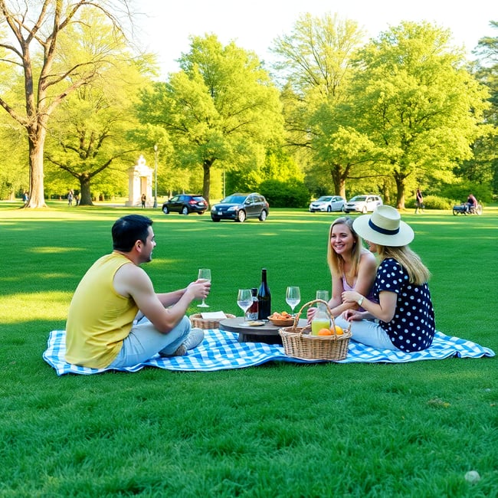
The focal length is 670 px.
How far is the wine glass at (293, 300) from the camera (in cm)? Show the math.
Endpoints: (292, 286), (292, 315)
Physical size ≈ 28.9 cm
Apparent size = 315 − 286 = 29 px
Distance = focal length × physical size ÷ apparent size = 670 × 28.9 ÷ 29 = 667.7 cm
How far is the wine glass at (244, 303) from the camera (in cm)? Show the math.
Endpoints: (245, 288), (245, 321)
Physical size ≈ 32.2 cm
Apparent size = 321 − 288 = 33 px
Distance = focal length × physical size ÷ apparent size = 670 × 32.2 ÷ 33 = 653.8 cm
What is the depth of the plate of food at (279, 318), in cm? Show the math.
Endpoints: (268, 318), (294, 318)
Physical size ≈ 26.3 cm
Apparent size = 294 − 268 = 26 px
Distance = focal length × physical size ÷ apparent size = 670 × 26.3 ÷ 26 = 677.7 cm
